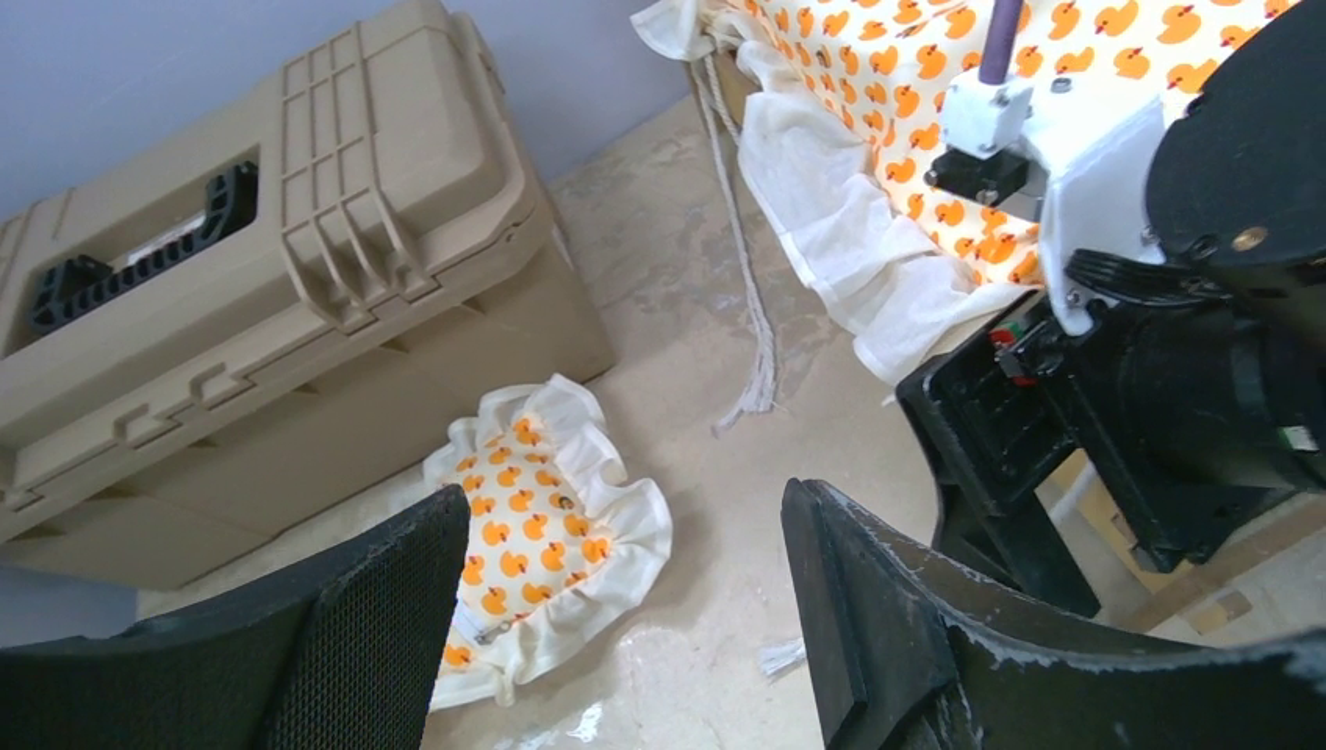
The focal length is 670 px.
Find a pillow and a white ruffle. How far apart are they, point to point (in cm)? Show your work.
Pillow: at (568, 550), depth ~ 38.2 cm
White ruffle: at (544, 639), depth ~ 36.9 cm
Gap in the image plane ~ 4.7 cm
Depth gap = 38.2 - 36.9 = 1.3 cm
Total distance = sqrt(gap in the image plane**2 + depth gap**2) = sqrt(4.7**2 + 1.3**2) = 4.9 cm
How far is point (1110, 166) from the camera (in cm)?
18.1
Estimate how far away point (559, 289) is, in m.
0.42
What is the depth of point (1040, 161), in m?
0.19
